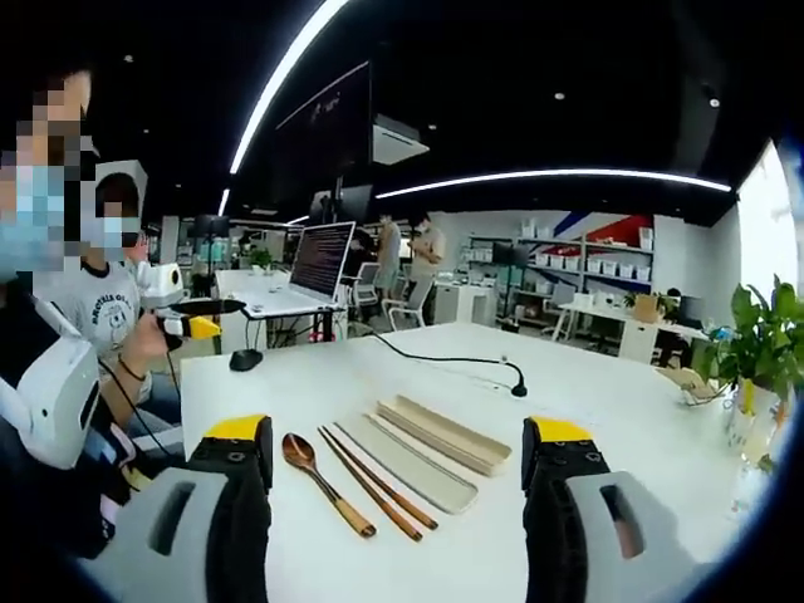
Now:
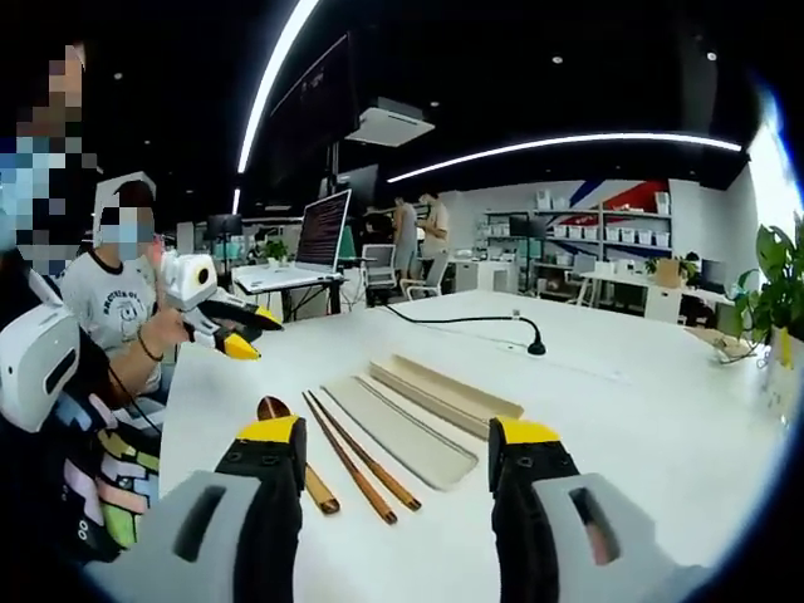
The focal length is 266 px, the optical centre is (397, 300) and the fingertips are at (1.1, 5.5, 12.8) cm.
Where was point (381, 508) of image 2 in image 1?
[408, 529]
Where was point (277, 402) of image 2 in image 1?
[299, 439]
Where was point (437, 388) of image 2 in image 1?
[437, 428]
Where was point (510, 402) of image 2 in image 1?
[500, 442]
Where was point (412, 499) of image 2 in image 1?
[431, 521]
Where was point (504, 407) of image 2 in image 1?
[495, 447]
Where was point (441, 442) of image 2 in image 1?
[447, 476]
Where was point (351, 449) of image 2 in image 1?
[373, 482]
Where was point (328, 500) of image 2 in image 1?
[366, 527]
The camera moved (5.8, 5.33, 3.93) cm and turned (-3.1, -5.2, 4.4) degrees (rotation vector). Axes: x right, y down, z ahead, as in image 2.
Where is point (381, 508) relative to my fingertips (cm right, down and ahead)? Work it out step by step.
Same point in image 1: (408, 529)
Lens distortion: too large to triangulate
Estimated depth ≈ 15.6 cm
Right of the camera ≈ -1.3 cm
Down from the camera ≈ 15.8 cm
From the fingertips = (right, down, depth) - fingertips = (-1.3, 15.8, 15.6) - (1.1, 5.5, 12.8) = (-2.4, 10.3, 2.8) cm
Between the fingers? no
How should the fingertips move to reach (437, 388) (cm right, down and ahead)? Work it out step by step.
Same point in image 1: (437, 428)
Lens distortion: too large to triangulate
Estimated depth ≈ 34.3 cm
Right of the camera ≈ 5.4 cm
Down from the camera ≈ 11.9 cm
From the fingertips = (right, down, depth) - fingertips = (5.4, 11.9, 34.3) - (1.1, 5.5, 12.8) = (4.3, 6.4, 21.5) cm
Between the fingers? no
